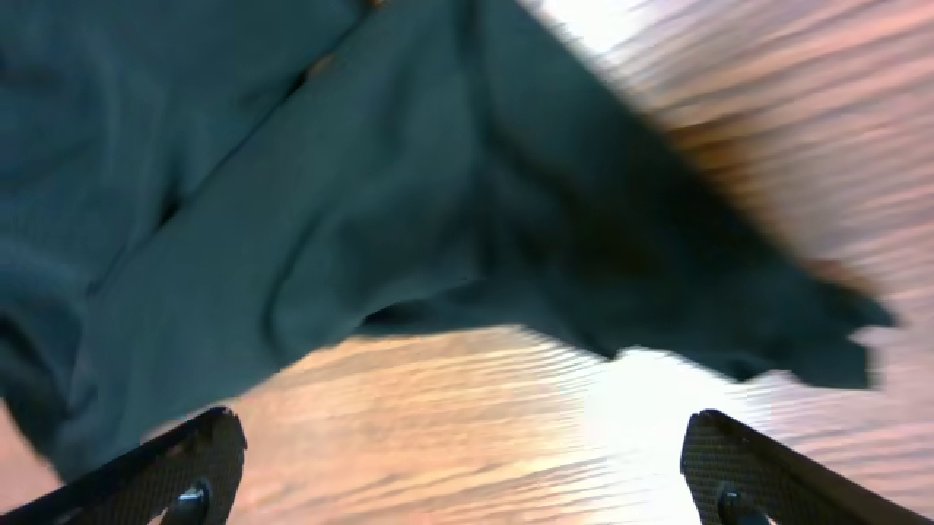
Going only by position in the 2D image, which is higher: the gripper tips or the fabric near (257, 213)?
The fabric near (257, 213) is higher in the 2D image.
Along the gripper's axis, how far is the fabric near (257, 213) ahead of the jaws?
Around 5.9in forward.
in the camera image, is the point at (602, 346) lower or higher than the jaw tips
The point at (602, 346) is higher in the camera image.
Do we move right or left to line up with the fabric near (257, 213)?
Left, judging by the image.
